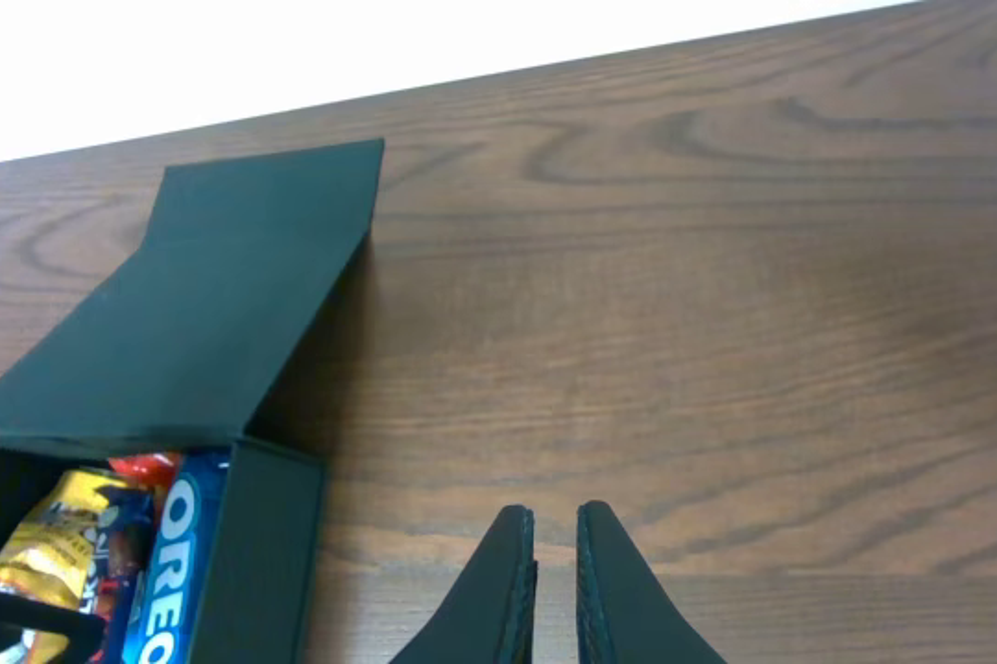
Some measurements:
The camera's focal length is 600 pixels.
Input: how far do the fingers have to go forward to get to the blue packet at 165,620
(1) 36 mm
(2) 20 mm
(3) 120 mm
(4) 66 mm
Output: 3
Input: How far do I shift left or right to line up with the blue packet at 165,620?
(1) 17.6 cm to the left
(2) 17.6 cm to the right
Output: 1
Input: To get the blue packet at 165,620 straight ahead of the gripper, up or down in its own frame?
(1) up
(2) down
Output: 2
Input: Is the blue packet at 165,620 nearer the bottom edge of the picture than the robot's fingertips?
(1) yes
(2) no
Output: 1
